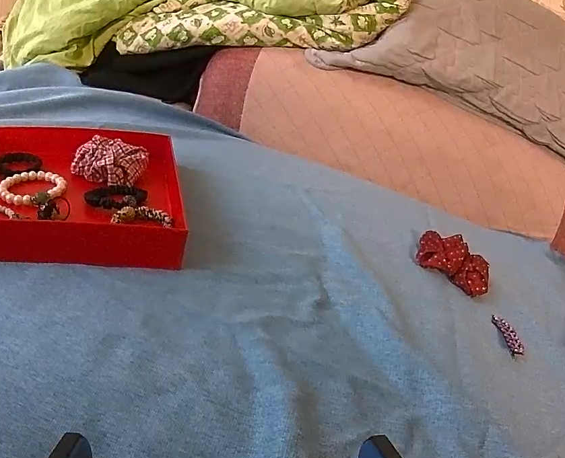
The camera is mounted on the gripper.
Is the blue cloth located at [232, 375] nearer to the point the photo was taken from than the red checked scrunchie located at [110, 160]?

Yes

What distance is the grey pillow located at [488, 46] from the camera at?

66.8 cm

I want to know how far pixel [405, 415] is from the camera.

23.7 cm

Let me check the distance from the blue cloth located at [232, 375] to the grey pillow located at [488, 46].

76.1 cm

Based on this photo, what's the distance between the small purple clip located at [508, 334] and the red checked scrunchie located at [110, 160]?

42.8 cm

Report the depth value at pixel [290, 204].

48.2 cm

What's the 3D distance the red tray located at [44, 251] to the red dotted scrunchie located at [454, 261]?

38.4 cm

